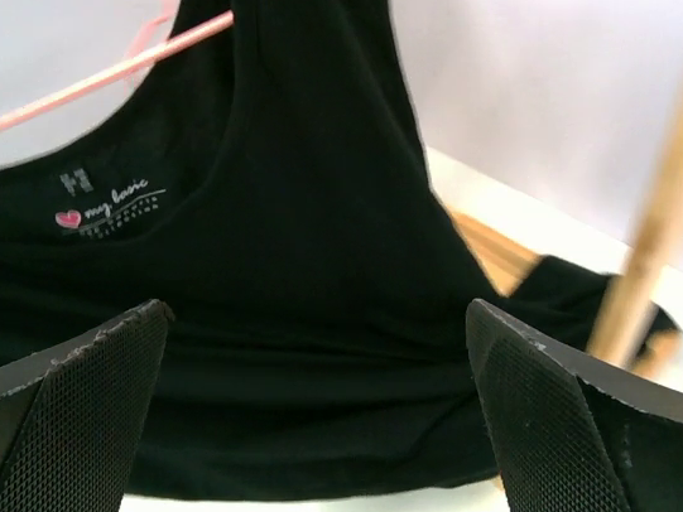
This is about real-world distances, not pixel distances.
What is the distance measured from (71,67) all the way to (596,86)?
2.131 ft

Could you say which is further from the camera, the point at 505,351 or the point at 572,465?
the point at 505,351

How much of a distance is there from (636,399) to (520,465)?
0.136ft

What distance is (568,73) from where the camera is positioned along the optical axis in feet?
1.923

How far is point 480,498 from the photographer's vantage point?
1.592ft

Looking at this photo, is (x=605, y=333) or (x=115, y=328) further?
(x=605, y=333)

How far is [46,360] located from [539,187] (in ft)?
2.392

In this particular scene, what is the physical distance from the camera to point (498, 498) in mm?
483

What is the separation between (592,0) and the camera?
516 mm

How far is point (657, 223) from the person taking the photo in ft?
0.965

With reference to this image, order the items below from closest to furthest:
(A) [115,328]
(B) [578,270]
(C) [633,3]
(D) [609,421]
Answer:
(D) [609,421] → (A) [115,328] → (C) [633,3] → (B) [578,270]

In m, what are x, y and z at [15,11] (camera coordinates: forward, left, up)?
(0.555, 0.383, 0.287)

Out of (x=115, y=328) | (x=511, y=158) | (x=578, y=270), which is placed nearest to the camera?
(x=115, y=328)

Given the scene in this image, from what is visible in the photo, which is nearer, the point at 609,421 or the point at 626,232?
the point at 609,421

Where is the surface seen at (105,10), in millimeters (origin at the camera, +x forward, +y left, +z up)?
(611, 303, 315)

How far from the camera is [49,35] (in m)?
0.588

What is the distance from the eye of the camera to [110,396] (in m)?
0.110

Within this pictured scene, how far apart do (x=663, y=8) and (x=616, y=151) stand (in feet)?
0.555

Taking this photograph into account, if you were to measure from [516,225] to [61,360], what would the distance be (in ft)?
2.298

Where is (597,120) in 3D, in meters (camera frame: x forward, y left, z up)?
(0.591, -0.305, 0.162)

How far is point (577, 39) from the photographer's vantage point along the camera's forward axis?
0.554 meters

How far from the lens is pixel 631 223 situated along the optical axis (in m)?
0.637

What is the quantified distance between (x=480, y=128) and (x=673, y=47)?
29.4cm
